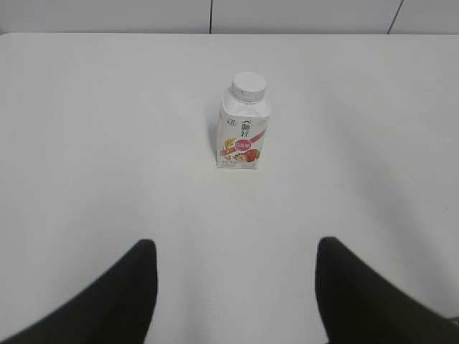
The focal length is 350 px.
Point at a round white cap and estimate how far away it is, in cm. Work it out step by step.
Pixel: (249, 85)
Opposite edges: (232, 83), (265, 90)
Size in the image = sqrt((265 - 232)^2 + (90 - 83)^2) = 34 px
Real size: about 3.7 cm
Distance = focal length * real size / size in the image = 350 * 3.7 / 34 = 38.1 cm
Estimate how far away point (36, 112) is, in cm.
50.7
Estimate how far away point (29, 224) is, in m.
0.39
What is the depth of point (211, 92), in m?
0.57
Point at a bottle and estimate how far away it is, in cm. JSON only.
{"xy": [246, 107], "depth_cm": 40.3}
